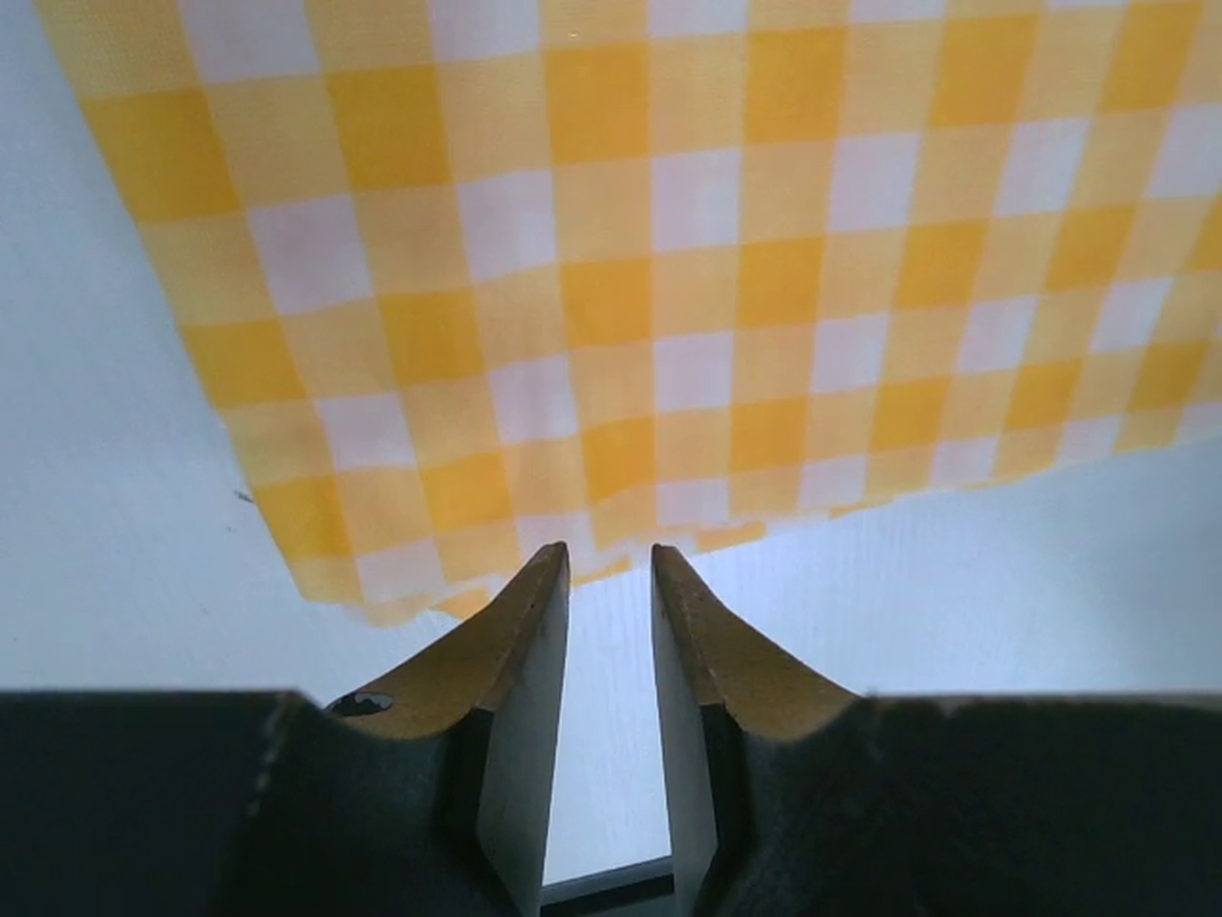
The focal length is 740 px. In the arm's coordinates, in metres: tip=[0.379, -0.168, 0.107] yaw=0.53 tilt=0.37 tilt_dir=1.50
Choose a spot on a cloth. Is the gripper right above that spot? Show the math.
Cloth: pixel (604, 276)
Spot straight below the gripper: (537, 380)
Offset right in the picture ≈ 0.020 m
Offset up in the picture ≈ 0.031 m
Picture right, in the arm's axes = (cos(yaw), sin(yaw)) = (cos(0.53), sin(0.53)) = (0.863, 0.506)
Picture up, in the arm's axes = (-sin(yaw), cos(yaw)) = (-0.506, 0.863)
Move = offset right × picture right + offset up × picture up = 0.020 × (0.863, 0.506) + 0.031 × (-0.506, 0.863) = (0.002, 0.037) m
Target = tip + move = (0.379, -0.168) + (0.002, 0.037) = (0.381, -0.131) m
Length of the move = √(0.002² + 0.037²) = 0.037 m
Lined up (within 0.02 m)? 0.037 ≥ 0.02, so no
